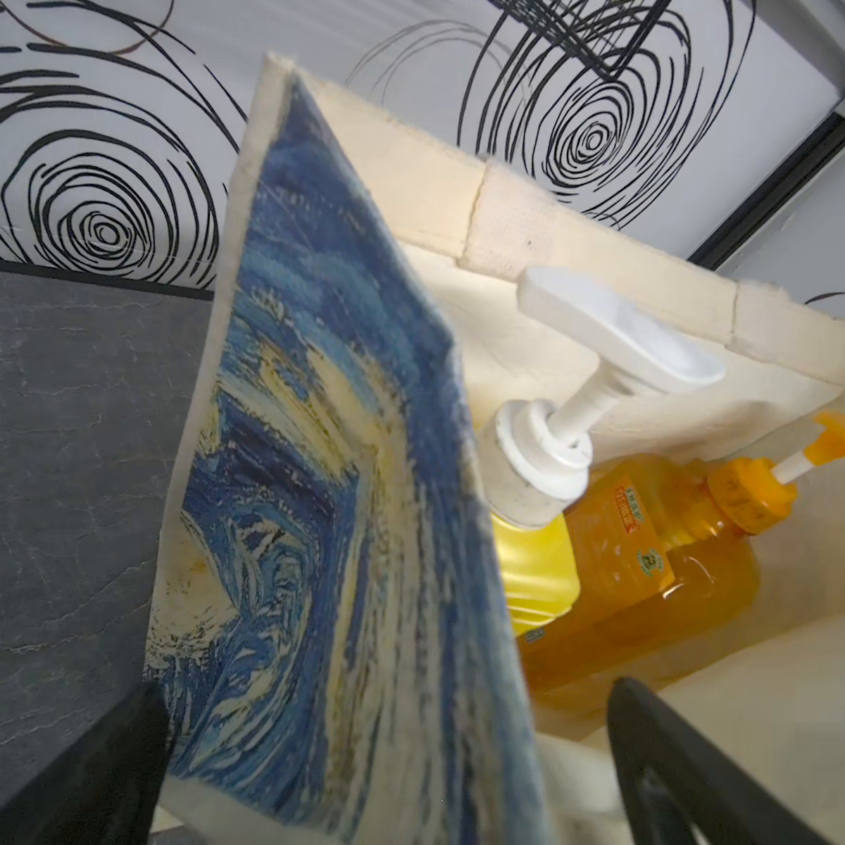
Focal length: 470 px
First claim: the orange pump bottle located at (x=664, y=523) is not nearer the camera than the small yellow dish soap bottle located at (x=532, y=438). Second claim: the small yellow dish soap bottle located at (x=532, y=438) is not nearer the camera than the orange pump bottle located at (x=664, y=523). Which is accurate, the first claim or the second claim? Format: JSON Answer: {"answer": "the first claim"}
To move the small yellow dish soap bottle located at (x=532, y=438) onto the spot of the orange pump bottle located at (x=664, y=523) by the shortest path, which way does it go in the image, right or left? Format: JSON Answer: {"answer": "right"}
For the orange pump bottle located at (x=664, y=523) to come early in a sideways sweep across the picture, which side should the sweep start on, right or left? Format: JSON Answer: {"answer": "right"}
